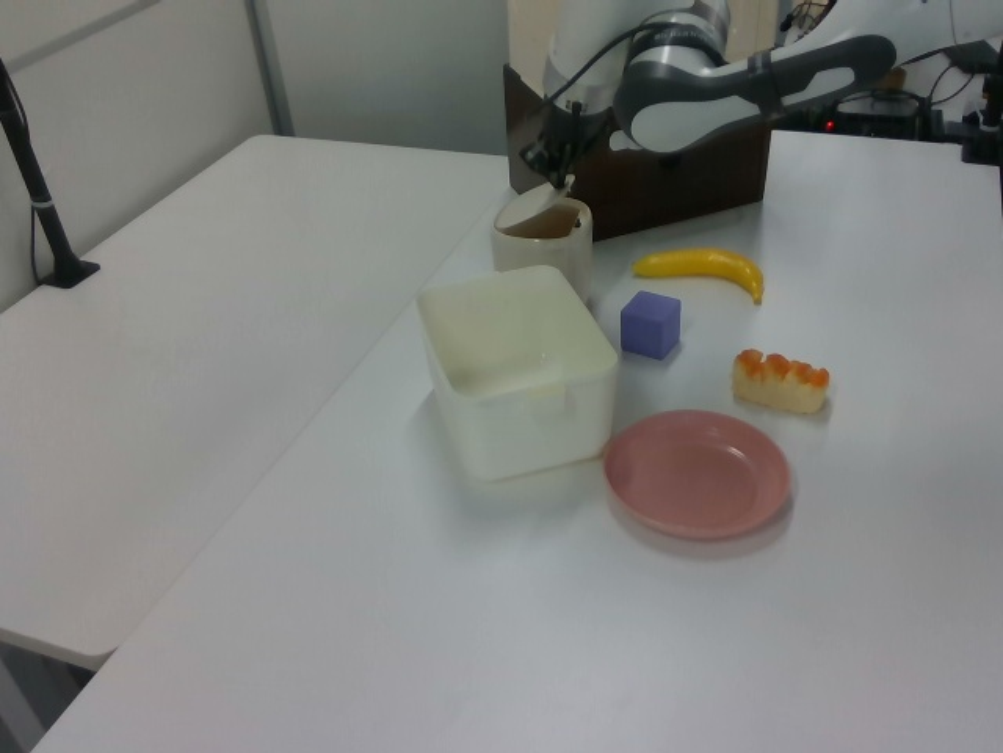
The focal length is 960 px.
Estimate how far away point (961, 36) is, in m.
0.846
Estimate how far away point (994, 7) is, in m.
0.811
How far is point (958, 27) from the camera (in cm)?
83.5
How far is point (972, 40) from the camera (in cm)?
85.1
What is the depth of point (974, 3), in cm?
81.4
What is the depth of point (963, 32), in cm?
83.9
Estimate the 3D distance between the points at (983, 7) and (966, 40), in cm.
4.0
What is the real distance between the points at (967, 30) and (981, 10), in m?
0.023
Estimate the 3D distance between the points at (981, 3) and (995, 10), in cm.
1.3
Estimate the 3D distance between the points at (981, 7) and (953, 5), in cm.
2.2
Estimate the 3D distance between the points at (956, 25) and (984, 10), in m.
0.025
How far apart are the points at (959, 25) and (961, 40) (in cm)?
2.1
